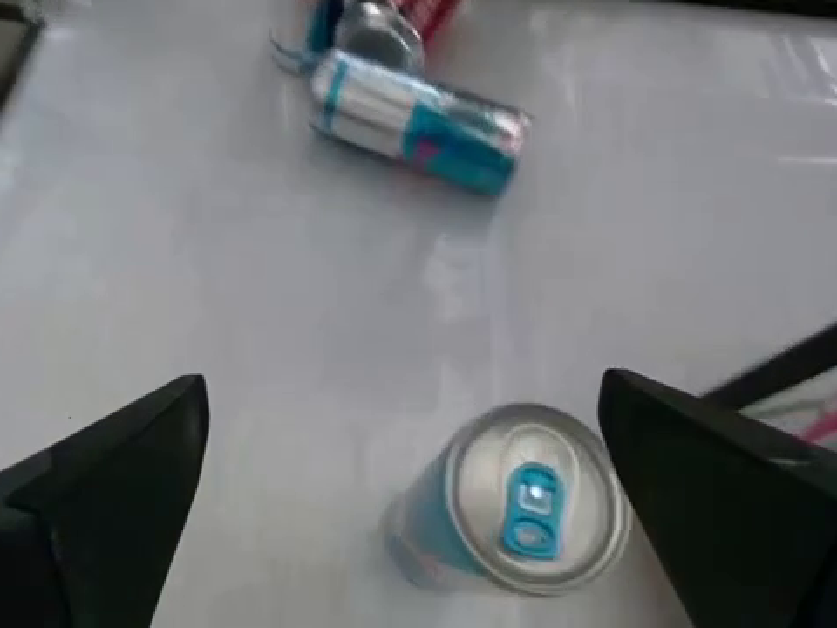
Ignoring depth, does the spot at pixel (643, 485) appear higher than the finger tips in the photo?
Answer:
No.
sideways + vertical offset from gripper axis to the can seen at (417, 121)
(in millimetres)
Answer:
It's 30 millimetres to the right and 45 millimetres up.
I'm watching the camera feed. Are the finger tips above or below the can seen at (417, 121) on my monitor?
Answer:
In the image, the finger tips are below the can seen at (417, 121).
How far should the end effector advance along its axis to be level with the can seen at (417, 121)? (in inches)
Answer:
Approx. 10.0 inches.
